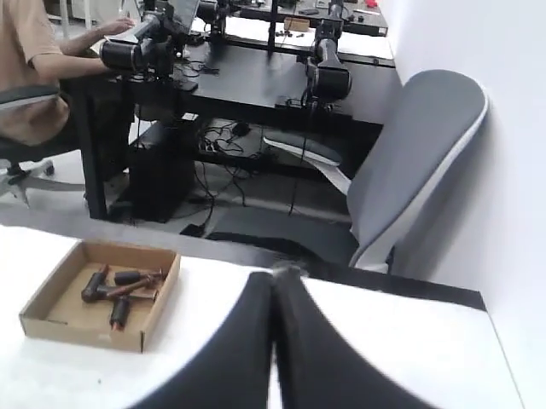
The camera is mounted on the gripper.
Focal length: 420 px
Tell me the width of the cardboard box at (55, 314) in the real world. 0.158 meters
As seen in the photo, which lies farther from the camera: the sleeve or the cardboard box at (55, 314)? The sleeve
